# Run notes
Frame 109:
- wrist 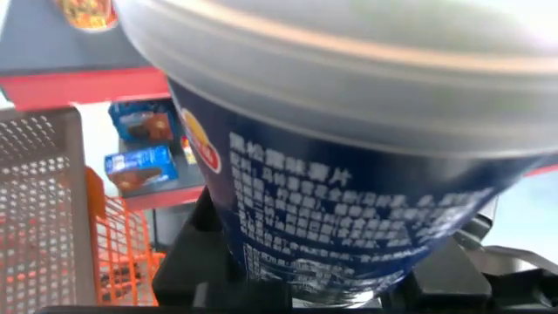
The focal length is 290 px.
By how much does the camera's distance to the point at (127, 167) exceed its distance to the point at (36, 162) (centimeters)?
about 22.4 cm

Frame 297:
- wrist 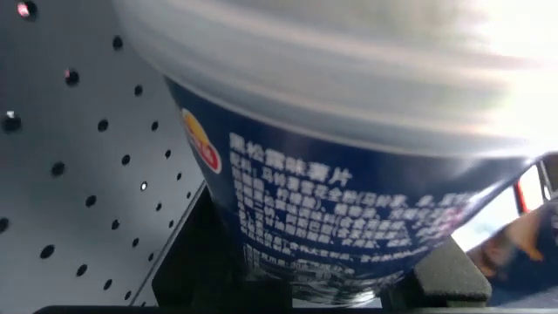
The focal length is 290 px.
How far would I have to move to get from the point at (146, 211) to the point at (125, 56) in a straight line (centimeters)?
about 9.5 cm

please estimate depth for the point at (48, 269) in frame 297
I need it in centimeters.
about 12.6 cm

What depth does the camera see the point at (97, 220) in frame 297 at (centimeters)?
about 14.6 cm

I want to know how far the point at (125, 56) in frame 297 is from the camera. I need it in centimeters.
about 13.6 cm

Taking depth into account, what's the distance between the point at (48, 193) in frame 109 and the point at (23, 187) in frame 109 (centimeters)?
about 3.2 cm

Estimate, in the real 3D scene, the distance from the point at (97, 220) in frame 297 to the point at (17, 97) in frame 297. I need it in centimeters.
about 7.2 cm

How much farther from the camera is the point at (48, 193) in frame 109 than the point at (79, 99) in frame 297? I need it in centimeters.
26.5 cm

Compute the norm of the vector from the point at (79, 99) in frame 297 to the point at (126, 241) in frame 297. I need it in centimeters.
about 9.0 cm

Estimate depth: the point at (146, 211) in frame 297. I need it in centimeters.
about 18.3 cm

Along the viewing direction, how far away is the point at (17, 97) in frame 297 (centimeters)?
about 9.7 cm

